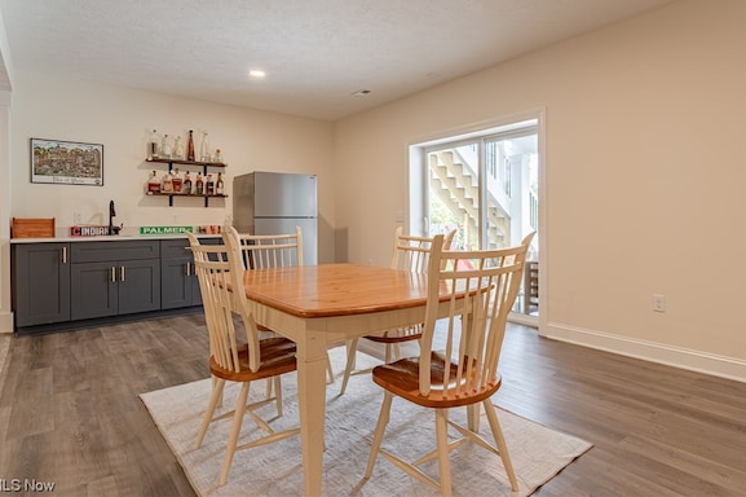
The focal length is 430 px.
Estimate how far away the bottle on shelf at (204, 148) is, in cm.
523.0
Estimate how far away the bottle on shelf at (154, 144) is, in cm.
489.5
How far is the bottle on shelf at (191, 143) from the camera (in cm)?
511.3
